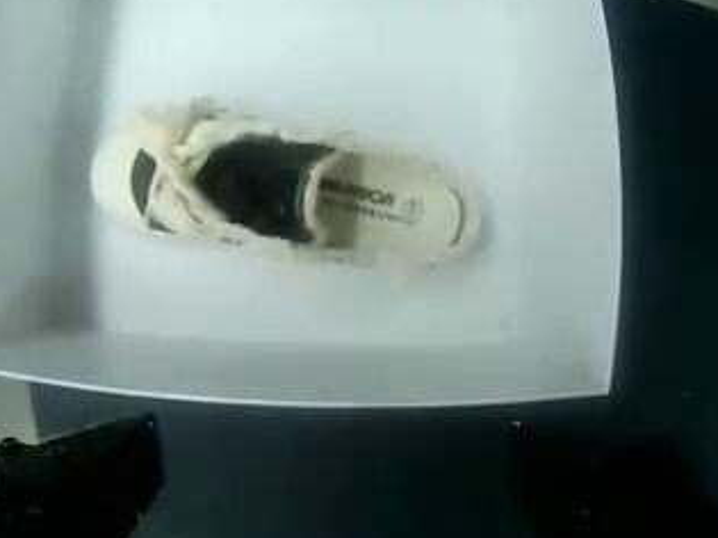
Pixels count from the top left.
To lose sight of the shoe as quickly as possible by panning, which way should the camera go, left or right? right
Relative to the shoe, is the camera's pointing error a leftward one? no
